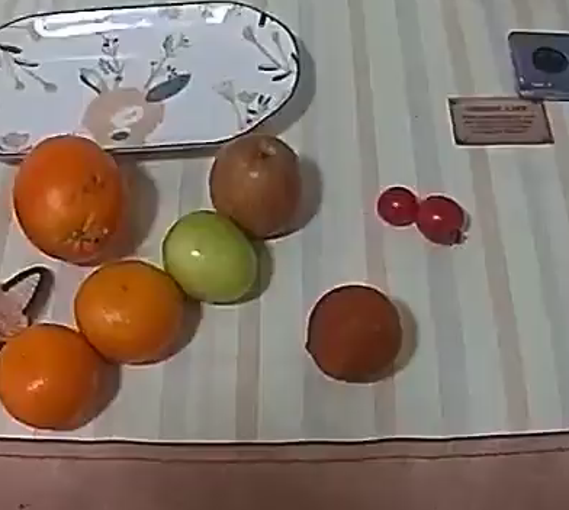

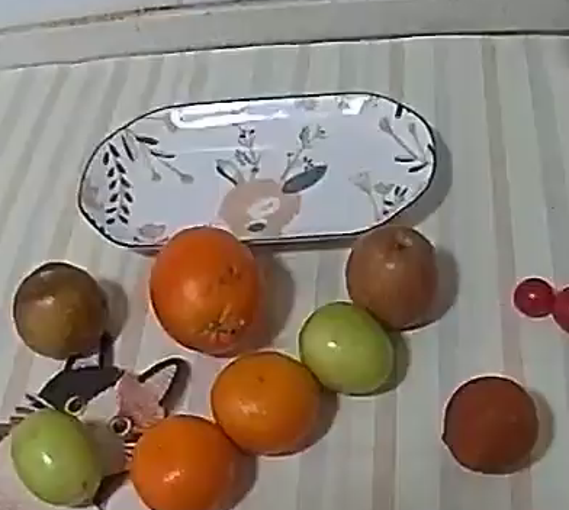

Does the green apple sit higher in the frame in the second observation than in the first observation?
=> no
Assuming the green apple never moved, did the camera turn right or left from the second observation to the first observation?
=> right
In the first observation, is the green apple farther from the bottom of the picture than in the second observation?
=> yes
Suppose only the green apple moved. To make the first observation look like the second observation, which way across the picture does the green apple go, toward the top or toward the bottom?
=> toward the bottom
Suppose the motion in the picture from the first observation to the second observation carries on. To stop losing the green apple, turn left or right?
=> right
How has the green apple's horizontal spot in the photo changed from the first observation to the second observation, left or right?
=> right
